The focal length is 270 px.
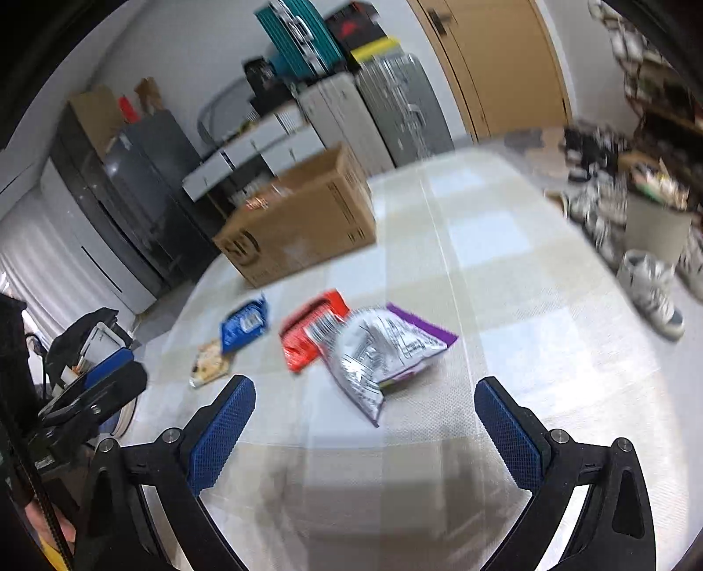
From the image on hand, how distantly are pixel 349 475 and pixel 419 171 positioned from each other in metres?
0.505

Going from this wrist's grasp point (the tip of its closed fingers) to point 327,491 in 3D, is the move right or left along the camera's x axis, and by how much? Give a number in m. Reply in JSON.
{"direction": "left", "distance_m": 0.027}

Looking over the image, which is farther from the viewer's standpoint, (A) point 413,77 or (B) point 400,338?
(A) point 413,77

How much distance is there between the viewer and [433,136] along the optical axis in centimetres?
132.8

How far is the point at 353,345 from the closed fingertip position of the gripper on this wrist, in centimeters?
6.7

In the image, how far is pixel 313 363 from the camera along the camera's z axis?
26.0 cm

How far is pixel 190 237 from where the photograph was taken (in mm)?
1944

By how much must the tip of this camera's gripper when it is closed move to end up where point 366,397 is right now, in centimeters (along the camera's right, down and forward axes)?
(0.2, 3.1, 5.5)

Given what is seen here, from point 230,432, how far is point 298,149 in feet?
5.756

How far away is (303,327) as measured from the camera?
0.873ft

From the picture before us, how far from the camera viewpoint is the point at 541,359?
15.8cm

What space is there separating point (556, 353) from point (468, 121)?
88.73 inches

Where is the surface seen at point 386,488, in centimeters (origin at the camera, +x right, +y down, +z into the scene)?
(1.6, 12.5, 14.9)

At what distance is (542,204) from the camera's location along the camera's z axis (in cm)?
25.8

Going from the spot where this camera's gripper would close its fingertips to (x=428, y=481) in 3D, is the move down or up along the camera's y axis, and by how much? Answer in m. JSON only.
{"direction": "down", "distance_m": 0.078}

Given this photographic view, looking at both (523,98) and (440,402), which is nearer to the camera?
(440,402)

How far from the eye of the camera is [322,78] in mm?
1169

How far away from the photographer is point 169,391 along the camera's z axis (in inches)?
14.45

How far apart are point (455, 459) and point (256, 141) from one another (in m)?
1.871

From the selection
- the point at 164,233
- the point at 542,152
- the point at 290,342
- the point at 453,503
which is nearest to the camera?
the point at 453,503

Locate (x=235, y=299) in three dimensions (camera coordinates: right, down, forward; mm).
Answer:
(-234, -6, 456)

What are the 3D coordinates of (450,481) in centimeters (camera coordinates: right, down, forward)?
(5.5, 11.2, 13.5)

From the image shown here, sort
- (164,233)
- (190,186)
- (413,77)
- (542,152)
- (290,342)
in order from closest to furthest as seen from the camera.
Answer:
1. (290,342)
2. (413,77)
3. (542,152)
4. (190,186)
5. (164,233)

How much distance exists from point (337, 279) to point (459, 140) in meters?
2.119

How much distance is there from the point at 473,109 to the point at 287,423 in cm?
235.9

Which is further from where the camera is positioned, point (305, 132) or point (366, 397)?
point (305, 132)

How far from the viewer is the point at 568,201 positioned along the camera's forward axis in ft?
2.849
